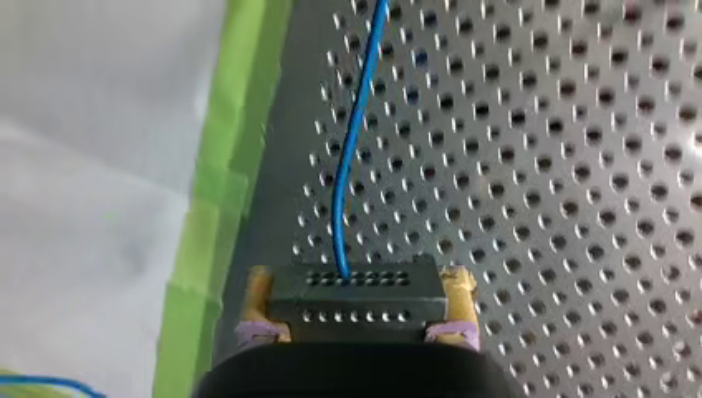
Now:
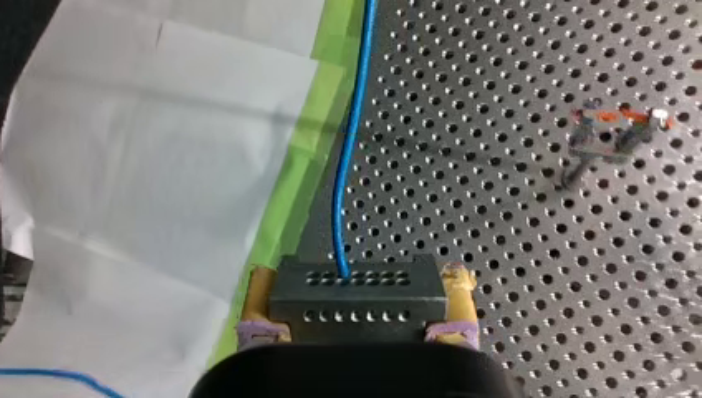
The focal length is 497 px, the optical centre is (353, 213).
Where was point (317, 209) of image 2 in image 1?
[295, 62]
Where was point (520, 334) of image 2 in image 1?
[590, 224]
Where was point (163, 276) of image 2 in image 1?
[92, 167]
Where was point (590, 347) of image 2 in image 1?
[684, 236]
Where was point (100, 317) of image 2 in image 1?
[22, 224]
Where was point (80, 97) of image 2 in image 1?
out of view
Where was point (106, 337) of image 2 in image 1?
[36, 248]
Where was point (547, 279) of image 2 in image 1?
[631, 147]
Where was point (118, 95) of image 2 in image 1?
out of view
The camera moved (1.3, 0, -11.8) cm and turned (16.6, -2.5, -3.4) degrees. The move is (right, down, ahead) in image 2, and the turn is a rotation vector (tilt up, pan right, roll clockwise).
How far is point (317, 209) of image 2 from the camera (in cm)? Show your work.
Same point in image 1: (295, 62)
Lens distortion: small
Without the rotation = (295, 62) rotated by (-16.6, 2.5, 3.4) degrees = (324, 208)
Parallax in x = 324 - 317 = 7 px, too small to triangulate
Depth ≈ 41.9 cm
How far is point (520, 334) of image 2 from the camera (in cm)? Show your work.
Same point in image 1: (590, 224)
Lens distortion: small
Without the rotation = (590, 224) rotated by (-16.6, 2.5, 3.4) degrees = (626, 392)
Parallax in x = 626 - 520 = 106 px
Pixels from centre = 626 - 353 = 273 px
Depth = (focal length * move right - pixels from centre * move ahead) / parallax = (497 * 1.3 - 273 * (-11.8)) / 106 = (646.1 - (-3221.4)) / 106 = 3867.5 / 106 = 36.5 cm
